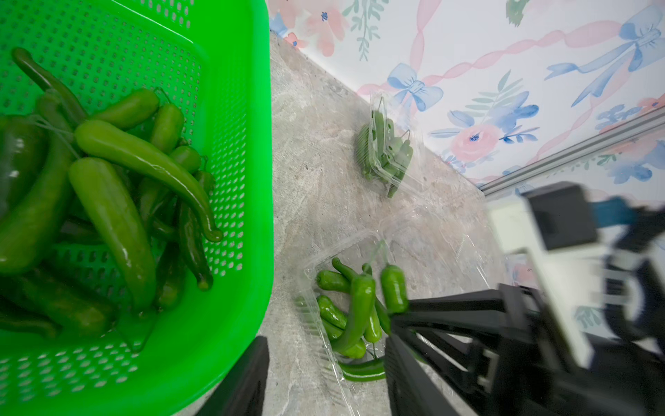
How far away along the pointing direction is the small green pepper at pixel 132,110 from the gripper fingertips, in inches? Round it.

6 inches

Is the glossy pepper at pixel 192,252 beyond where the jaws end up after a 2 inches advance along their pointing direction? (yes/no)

yes

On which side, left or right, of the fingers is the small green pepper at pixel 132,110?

left

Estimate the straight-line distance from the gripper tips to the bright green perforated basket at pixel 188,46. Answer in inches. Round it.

14 inches

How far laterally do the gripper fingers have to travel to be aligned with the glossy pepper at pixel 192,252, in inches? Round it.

left by 4 inches

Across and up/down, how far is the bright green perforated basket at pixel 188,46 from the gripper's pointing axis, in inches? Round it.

left by 7 inches, up by 5 inches

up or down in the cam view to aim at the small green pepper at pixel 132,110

up

